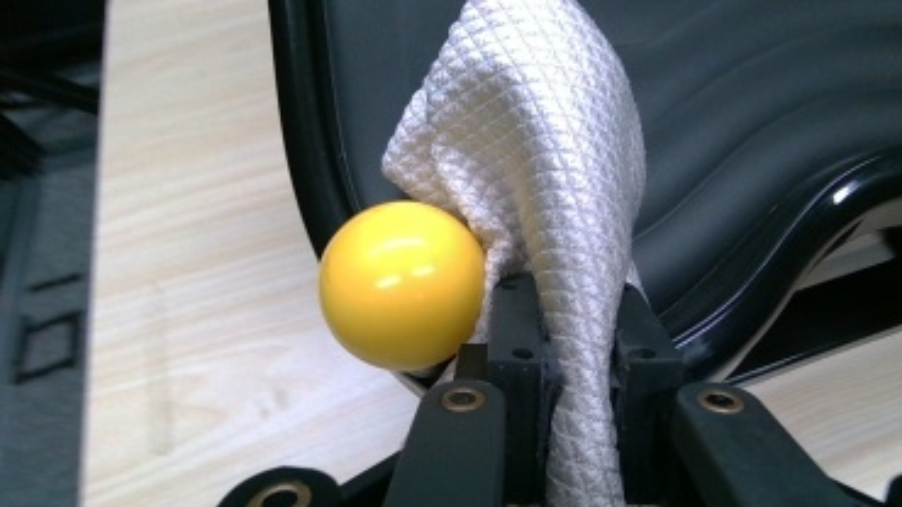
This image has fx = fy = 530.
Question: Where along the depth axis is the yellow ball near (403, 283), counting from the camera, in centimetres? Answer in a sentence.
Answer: The z-distance from the camera to the yellow ball near (403, 283) is 10.3 centimetres.

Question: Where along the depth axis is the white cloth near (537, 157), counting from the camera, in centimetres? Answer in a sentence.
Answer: The z-distance from the camera to the white cloth near (537, 157) is 8.8 centimetres.

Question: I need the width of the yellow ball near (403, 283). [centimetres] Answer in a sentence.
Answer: In reality, the yellow ball near (403, 283) is 3.5 centimetres wide.

